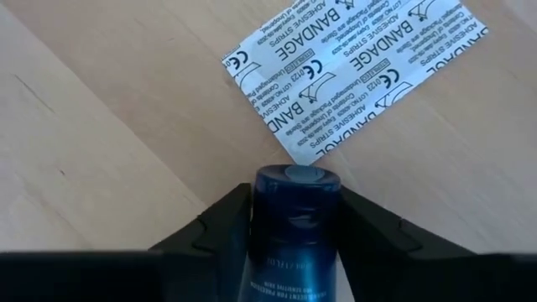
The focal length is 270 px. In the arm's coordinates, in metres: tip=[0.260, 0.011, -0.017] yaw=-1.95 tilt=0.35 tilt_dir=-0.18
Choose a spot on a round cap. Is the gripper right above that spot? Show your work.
Round cap: pixel (262, 220)
Spot straight below the gripper: (293, 196)
Error right in the image ≈ -0.012 m
Error up in the image ≈ -0.004 m
Image right, in the arm's axes = (cos(yaw), sin(yaw)) = (cos(-1.95), sin(-1.95)) = (-0.370, -0.929)
Image up, in the arm's axes = (-sin(yaw), cos(yaw)) = (0.929, -0.370)
Move = error right · image right + error up · image up = -0.012 · (-0.370, -0.929) + (-0.004) · (0.929, -0.370) = (0.001, 0.013) m
Target = tip + move = (0.260, 0.011) + (0.001, 0.013) = (0.261, 0.024) m
Length of the move = √(0.001² + 0.013²) = 0.013 m
Lined up (within 0.02 m)? 0.013 < 0.02, so yes
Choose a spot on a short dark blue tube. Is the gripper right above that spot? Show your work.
Short dark blue tube: pixel (293, 243)
Spot straight below the gripper: (293, 196)
Error right in the image ≈ 0.000 m
Error up in the image ≈ -0.010 m
Image right, in the arm's axes = (cos(yaw), sin(yaw)) = (cos(-1.95), sin(-1.95)) = (-0.370, -0.929)
Image up, in the arm's axes = (-sin(yaw), cos(yaw)) = (0.929, -0.370)
Move = error right · image right + error up · image up = 0.000 · (-0.370, -0.929) + (-0.010) · (0.929, -0.370) = (-0.009, 0.004) m
Target = tip + move = (0.260, 0.011) + (-0.009, 0.004) = (0.251, 0.015) m
Length of the move = √((-0.009)² + 0.004²) = 0.010 m
Lined up (within 0.02 m)? 0.010 < 0.02, so yes
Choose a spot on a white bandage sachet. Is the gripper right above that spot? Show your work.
White bandage sachet: pixel (352, 68)
Spot straight below the gripper: (293, 196)
Error right in the image ≈ 0.023 m
Error up in the image ≈ 0.051 m
Image right, in the arm's axes = (cos(yaw), sin(yaw)) = (cos(-1.95), sin(-1.95)) = (-0.370, -0.929)
Image up, in the arm's axes = (-sin(yaw), cos(yaw)) = (0.929, -0.370)
Move = error right · image right + error up · image up = 0.023 · (-0.370, -0.929) + 0.051 · (0.929, -0.370) = (0.039, -0.040) m
Target = tip + move = (0.260, 0.011) + (0.039, -0.040) = (0.299, -0.029) m
Length of the move = √(0.039² + (-0.040)²) = 0.056 m
Lined up (within 0.02 m)? 0.056 ≥ 0.02, so no
